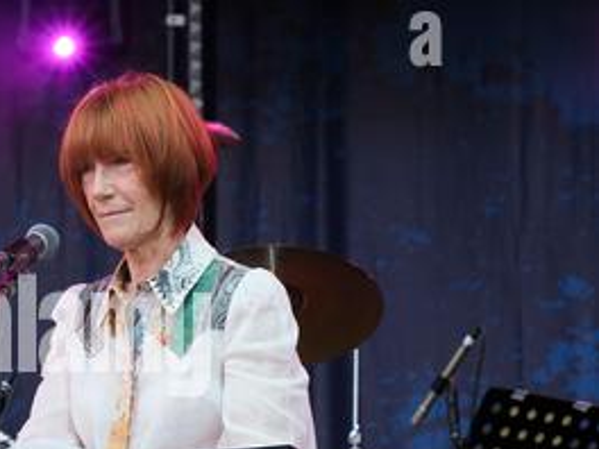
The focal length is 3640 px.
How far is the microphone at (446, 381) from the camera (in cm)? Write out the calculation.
Edge pixels: (479, 327), (412, 426)
Actual span across the line of sight ≈ 31.0 cm
Span in pixels = √((479 - 412)² + (426 - 327)²) = 120 px
Depth = focal length · actual span / span in pixels = 3640 · 31.0 / 120 = 940.3 cm
